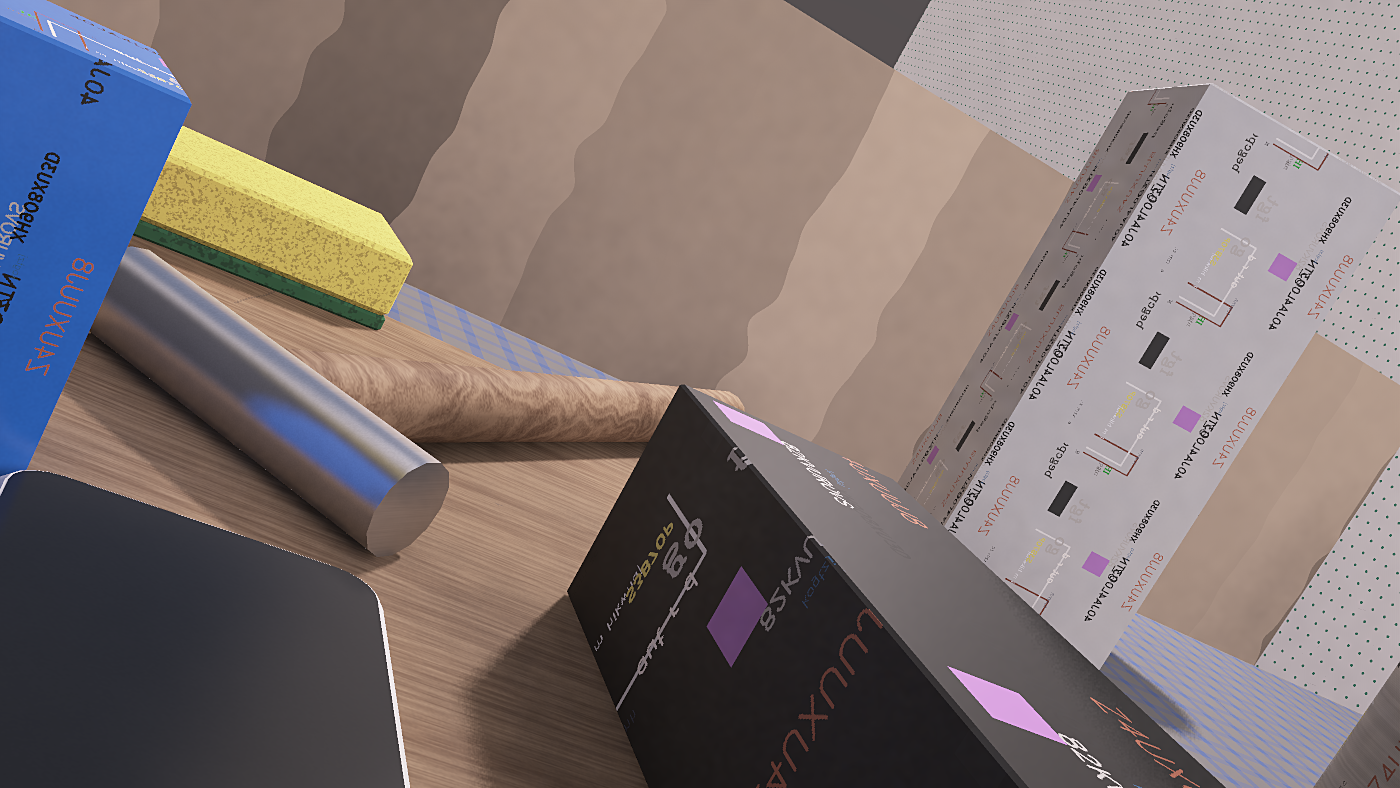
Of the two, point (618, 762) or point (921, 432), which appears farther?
point (921, 432)

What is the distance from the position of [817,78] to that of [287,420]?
24.77 inches

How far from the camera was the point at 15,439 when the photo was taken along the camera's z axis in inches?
9.57

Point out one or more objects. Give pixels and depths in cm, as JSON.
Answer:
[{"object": "box", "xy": [1141, 351], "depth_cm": 40.1}, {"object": "sponge", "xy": [274, 230], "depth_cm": 46.1}]

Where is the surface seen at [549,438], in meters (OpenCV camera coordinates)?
(-0.053, 0.016, 0.451)

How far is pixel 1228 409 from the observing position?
40.5 centimetres

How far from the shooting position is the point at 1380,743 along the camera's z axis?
0.844 feet

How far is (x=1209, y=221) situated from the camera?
15.48 inches

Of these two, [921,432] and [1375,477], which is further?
[1375,477]

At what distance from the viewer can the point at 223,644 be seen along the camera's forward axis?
0.219 m

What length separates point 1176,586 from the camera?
1.105 meters

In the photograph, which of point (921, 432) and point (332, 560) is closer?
point (332, 560)

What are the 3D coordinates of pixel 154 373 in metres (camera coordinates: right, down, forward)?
(-0.138, -0.005, 0.322)

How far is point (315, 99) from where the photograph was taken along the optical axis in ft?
2.562

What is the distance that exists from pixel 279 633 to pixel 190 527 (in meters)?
0.036

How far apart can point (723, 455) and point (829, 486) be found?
0.028 m

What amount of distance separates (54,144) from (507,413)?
0.658 feet

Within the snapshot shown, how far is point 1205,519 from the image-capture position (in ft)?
3.574
